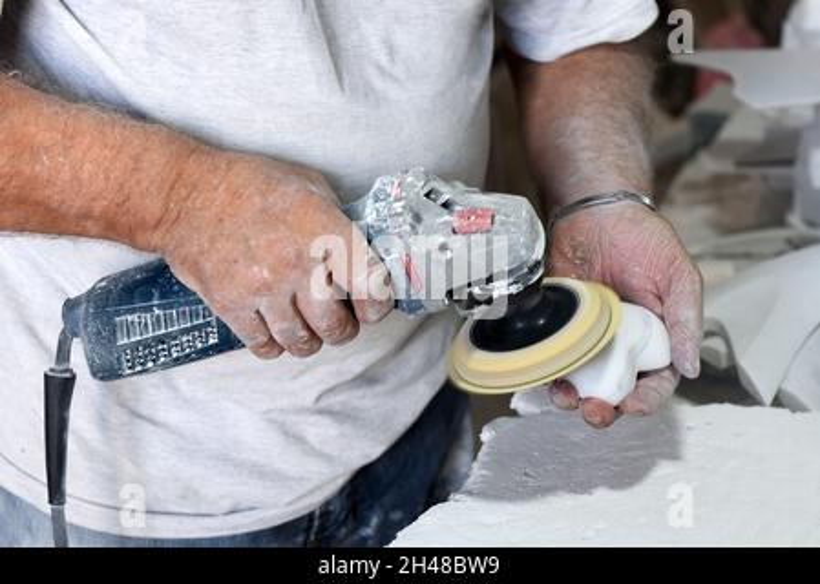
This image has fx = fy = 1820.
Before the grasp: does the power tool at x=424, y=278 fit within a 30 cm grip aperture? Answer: yes
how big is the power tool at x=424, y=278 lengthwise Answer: 34.5 cm
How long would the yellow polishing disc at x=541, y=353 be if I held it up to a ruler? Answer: 11.3 cm
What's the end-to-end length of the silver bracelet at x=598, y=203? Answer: 7.3 cm
